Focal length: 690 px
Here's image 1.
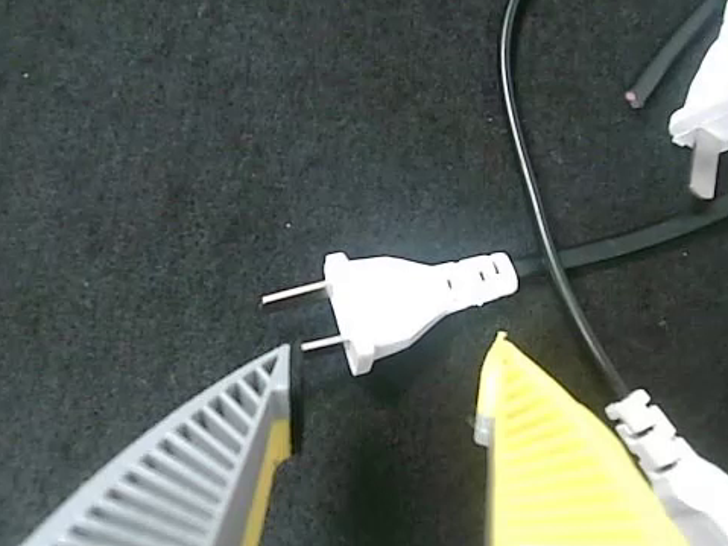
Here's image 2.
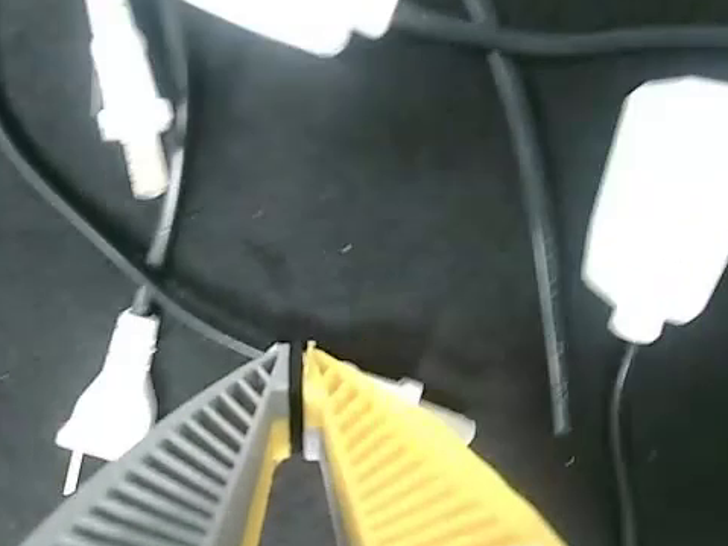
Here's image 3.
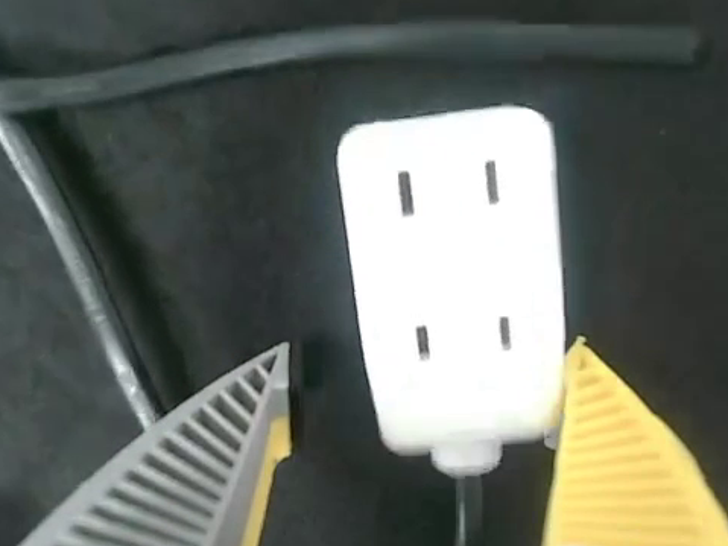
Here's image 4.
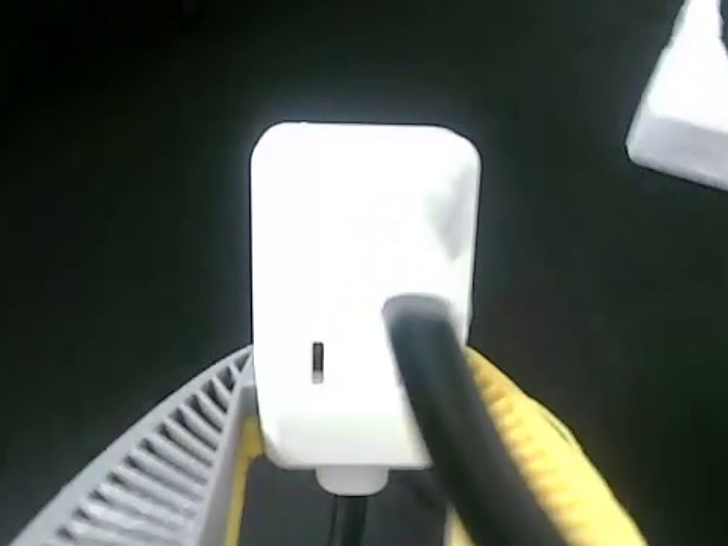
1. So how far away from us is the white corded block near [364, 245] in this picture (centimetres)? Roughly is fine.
10 cm.
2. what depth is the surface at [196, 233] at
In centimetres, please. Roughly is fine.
23 cm.
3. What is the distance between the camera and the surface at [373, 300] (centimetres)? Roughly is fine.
10 cm.
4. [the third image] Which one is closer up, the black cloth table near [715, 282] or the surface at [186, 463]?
The surface at [186, 463].
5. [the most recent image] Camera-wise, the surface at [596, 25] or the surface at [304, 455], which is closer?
The surface at [304, 455].
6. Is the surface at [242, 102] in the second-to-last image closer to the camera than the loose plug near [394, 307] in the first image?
Yes.
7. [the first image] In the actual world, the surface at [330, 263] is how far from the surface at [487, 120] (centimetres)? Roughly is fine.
5 cm.
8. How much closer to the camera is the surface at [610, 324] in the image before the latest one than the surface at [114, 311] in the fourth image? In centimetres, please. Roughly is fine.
10 cm.
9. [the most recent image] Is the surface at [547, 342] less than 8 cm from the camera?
No.
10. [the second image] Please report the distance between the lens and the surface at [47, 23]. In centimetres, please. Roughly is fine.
16 cm.
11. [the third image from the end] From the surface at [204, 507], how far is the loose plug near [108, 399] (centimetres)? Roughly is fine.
10 cm.
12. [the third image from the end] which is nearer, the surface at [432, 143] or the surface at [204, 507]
The surface at [204, 507].
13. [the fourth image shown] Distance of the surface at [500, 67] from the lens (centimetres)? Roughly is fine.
23 cm.
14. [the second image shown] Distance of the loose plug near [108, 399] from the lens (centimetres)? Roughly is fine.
18 cm.
